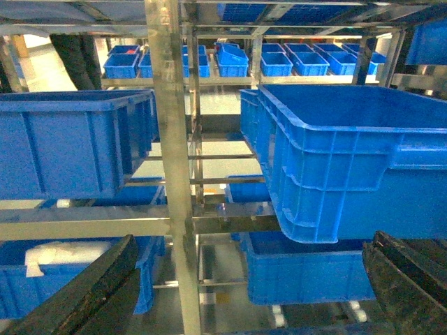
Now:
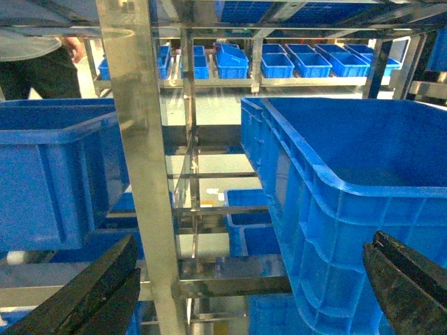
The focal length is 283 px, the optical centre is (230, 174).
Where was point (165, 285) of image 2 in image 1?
[181, 221]
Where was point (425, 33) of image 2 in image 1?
[404, 30]
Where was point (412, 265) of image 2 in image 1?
on the gripper
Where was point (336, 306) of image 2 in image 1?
[307, 219]
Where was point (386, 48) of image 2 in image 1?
[370, 44]
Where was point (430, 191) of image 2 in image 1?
[362, 128]
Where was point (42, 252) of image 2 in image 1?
[84, 200]
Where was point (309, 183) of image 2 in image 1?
[287, 134]
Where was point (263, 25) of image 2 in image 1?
[259, 23]
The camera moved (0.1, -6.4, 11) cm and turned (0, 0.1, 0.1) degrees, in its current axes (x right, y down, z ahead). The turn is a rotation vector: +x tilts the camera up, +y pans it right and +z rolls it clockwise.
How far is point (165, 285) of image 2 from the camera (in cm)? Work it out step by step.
Same point in image 1: (181, 221)
Lens distortion: small
Corrected for the turn = (181, 221) rotated by (0, -0.1, -0.1) degrees = (181, 221)
Disparity in y = 221 − 285 = -64 px
Pixels from centre = 221 − 174 = 47 px
Depth = (focal length × move down − pixels from centre × move ahead) ÷ disparity = (283 × (-6.4) − 47 × 11) ÷ (-64) = (-1811.2 − 517) ÷ (-64) = -2328.2 ÷ (-64) = 36.4 cm
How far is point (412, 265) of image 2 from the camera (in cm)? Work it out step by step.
Same point in image 1: it moves with the camera, so can't triangulate
Estimated depth ≈ 7.9 cm
